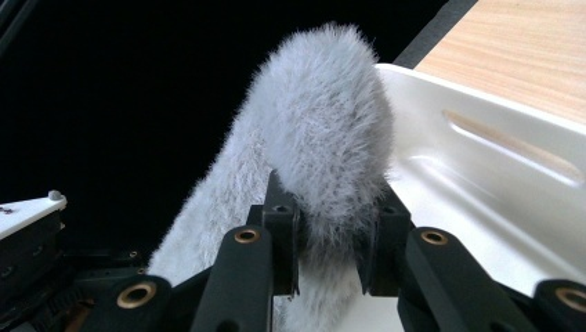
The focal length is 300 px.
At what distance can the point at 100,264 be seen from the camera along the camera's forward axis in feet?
0.751

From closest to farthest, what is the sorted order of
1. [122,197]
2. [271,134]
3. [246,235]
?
[246,235], [271,134], [122,197]

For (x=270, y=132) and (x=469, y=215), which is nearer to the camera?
(x=270, y=132)

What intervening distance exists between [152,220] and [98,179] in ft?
0.654

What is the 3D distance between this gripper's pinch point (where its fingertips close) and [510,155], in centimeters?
10.6

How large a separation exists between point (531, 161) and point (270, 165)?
0.126 metres

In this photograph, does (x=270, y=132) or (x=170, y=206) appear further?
(x=170, y=206)

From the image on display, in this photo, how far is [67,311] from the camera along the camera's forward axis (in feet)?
0.701

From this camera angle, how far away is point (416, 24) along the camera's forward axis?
3.203ft

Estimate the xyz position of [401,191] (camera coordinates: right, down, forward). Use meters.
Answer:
(0.088, 0.021, 0.243)

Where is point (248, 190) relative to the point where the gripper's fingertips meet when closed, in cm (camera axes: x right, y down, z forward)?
(-2.6, 0.3, 0.3)

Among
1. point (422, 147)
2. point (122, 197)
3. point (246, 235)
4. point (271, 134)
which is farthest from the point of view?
point (122, 197)

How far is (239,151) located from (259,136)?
0.013 metres

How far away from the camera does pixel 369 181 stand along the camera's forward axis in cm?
8.3

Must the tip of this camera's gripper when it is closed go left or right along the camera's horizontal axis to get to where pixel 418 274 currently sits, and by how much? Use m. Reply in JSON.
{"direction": "right", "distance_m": 0.018}

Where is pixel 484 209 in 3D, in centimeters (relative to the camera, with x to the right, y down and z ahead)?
(12.6, 2.9, 19.6)

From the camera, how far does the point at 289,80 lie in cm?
9.6

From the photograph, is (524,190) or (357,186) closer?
(357,186)

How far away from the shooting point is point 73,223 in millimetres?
822

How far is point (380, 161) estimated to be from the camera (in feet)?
0.277

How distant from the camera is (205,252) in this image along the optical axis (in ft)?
0.393

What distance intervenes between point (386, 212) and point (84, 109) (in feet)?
2.775

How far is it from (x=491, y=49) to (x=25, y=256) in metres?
0.386

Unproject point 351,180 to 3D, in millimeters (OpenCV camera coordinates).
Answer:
(16, 4, 82)

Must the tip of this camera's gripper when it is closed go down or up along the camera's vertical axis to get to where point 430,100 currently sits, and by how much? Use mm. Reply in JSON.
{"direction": "up", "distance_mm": 43}

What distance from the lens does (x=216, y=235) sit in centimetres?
11.9

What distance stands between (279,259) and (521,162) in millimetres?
134
